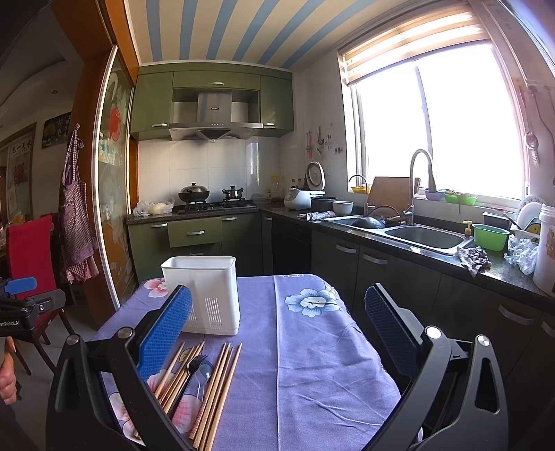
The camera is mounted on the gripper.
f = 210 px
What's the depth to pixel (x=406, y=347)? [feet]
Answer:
about 0.2 feet
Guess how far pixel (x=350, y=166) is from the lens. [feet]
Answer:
about 5.5 feet
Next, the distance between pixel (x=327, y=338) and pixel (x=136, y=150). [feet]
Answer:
about 8.2 feet
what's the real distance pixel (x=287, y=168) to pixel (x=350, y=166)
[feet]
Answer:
about 3.1 feet
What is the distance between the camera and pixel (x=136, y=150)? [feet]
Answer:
about 6.2 feet
